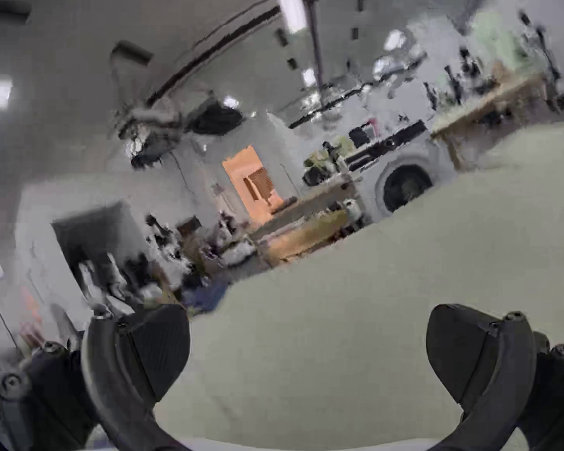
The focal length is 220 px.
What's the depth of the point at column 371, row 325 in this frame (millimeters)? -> 391 millimeters
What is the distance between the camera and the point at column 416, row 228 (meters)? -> 0.620 meters
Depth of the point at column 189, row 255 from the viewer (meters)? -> 4.444 meters
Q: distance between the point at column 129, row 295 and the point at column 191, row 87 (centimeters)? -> 625.5 centimeters
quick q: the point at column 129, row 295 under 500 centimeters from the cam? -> yes
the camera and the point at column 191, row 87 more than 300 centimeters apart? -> yes
